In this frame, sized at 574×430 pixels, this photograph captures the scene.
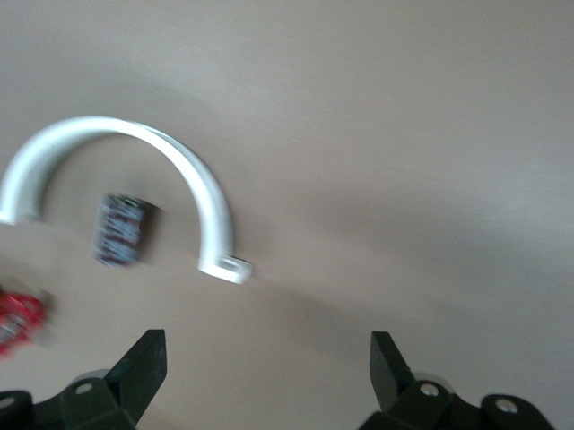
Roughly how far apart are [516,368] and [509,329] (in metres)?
0.034

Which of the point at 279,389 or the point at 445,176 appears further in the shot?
the point at 279,389

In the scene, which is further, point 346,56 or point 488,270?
point 488,270

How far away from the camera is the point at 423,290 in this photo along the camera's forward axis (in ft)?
0.855

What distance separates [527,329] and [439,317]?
6.6 centimetres

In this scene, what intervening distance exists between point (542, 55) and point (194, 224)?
10.37 inches

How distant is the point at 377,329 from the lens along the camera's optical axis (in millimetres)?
270

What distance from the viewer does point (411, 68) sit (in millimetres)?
230

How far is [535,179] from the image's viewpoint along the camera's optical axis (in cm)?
23.8

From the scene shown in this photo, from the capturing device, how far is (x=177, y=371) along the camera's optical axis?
0.294 metres

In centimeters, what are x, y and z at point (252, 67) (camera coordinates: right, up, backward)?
(-2.6, 10.5, -23.9)

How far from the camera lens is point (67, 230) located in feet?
0.907

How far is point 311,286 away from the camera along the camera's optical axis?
267mm

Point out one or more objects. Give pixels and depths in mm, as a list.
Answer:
- white curved clamp (194, 179): 233 mm
- small dark capacitor (122, 230): 243 mm
- blurred red valve (18, 321): 270 mm

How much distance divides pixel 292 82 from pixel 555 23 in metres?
0.169

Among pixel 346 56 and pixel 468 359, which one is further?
pixel 468 359

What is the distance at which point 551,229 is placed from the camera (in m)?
0.244

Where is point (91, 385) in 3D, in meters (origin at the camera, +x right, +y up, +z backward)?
(-0.061, -0.051, -0.105)
